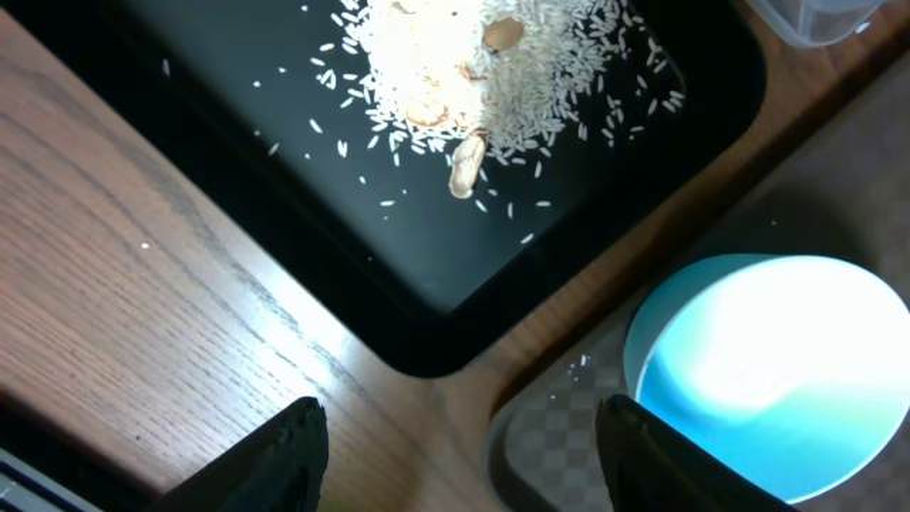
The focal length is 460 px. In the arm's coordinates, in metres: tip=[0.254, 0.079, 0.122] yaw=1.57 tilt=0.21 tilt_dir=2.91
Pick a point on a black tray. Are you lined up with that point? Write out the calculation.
Black tray: at (424, 276)
Where the gripper would land: (443, 259)
Offset right in the picture ≈ -0.009 m
Offset up in the picture ≈ -0.008 m
Picture right, in the arm's axes = (cos(yaw), sin(yaw)) = (cos(1.57), sin(1.57)) = (0.001, 1.000)
Picture up, in the arm's axes = (-sin(yaw), cos(yaw)) = (-1.000, 0.001)
Move = offset right × picture right + offset up × picture up = -0.009 × (0.001, 1.000) + (-0.008) × (-1.000, 0.001) = (0.008, -0.009) m
New position = tip + move = (0.254, 0.079) + (0.008, -0.009) = (0.262, 0.070) m
Distance to move = √(0.008² + (-0.009)²) = 0.012 m
Lined up (within 0.02 m)? 0.012 < 0.02, so yes
